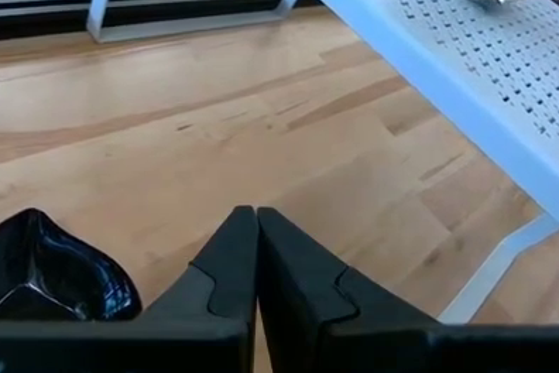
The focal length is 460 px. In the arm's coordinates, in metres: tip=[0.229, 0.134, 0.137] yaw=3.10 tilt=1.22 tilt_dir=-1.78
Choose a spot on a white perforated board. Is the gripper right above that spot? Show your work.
White perforated board: pixel (547, 96)
Spot straight below the gripper: below the image
Error right in the image ≈ 0.121 m
Error up in the image ≈ 0.084 m
Image right, in the arm's axes = (cos(yaw), sin(yaw)) = (cos(3.10), sin(3.10)) = (-0.999, 0.042)
Image up, in the arm's axes = (-sin(yaw), cos(yaw)) = (-0.042, -0.999)
Move = error right * image right + error up * image up = 0.121 * (-0.999, 0.042) + 0.084 * (-0.042, -0.999) = (-0.124, -0.079) m
New position = tip + move = (0.229, 0.134) + (-0.124, -0.079) = (0.105, 0.055) m
Length of the move = sqrt((-0.124)^2 + (-0.079)^2) = 0.147 m
Lined up (within 0.02 m)? 0.147 >= 0.02, so no
